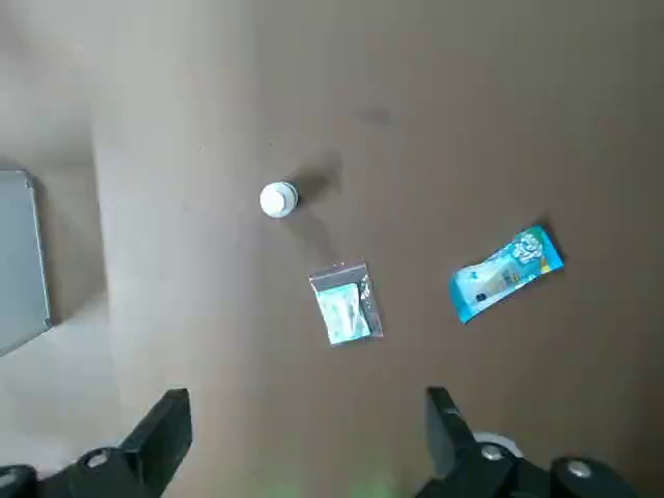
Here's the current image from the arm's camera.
Next, the distance between the surface at x=109, y=376 and the surface at x=121, y=324. Answer in millimetres. Tell me briefly.
Answer:
My estimate is 95 mm.
Could you estimate how far the surface at x=273, y=393 is from the camera in millimetres? Tell me briefly.
Answer:
Roughly 657 mm.
Let me know the depth of the surface at x=550, y=460. Answer in millimetres. Tell me briefly.
Answer:
It's roughly 675 mm from the lens.
Not the pixel distance, the real one: how far is the surface at x=543, y=309 from the surface at x=273, y=393 in millimetres? Tell me briefly.
Answer:
roughly 450 mm
the depth at the surface at x=543, y=309 in millimetres? Tell me briefly.
Answer:
Its depth is about 624 mm.
